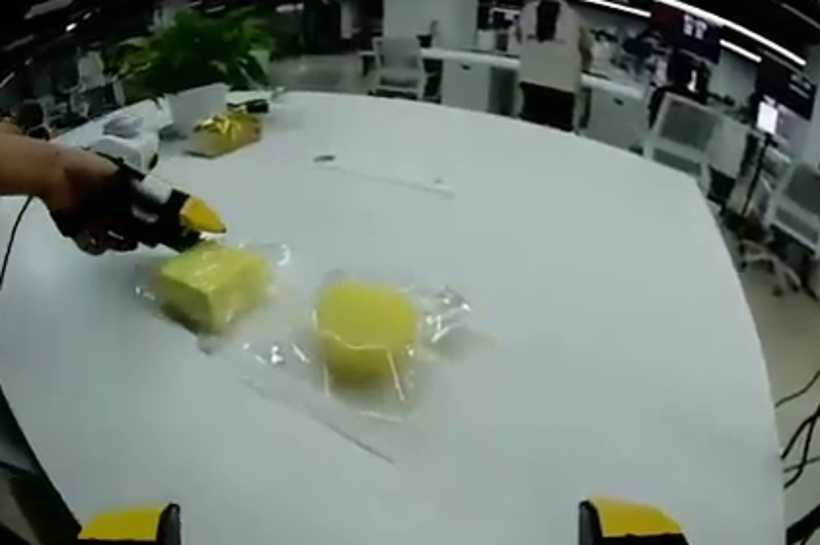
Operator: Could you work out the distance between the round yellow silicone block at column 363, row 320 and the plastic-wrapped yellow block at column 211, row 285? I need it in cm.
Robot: Best guess: 13.7 centimeters.
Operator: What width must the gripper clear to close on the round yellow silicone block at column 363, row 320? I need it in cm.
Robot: Around 7.1 centimeters, I'd say.
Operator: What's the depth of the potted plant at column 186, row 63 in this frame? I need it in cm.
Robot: Close to 70.4 centimeters.
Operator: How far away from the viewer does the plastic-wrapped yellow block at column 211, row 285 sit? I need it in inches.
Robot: Its depth is about 12.9 inches.
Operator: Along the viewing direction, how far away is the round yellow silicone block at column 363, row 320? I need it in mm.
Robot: I'd say 297 millimeters.
